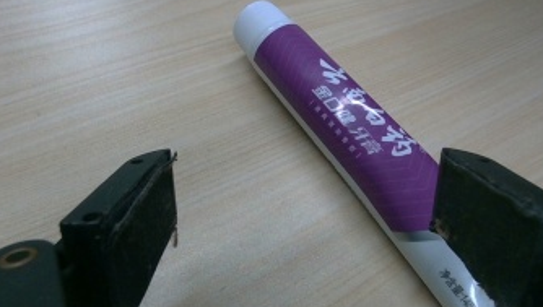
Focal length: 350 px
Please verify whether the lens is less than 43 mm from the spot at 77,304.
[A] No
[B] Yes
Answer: [A]
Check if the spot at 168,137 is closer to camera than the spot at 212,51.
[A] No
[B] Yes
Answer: [B]
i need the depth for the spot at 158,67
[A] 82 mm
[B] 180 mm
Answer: [B]
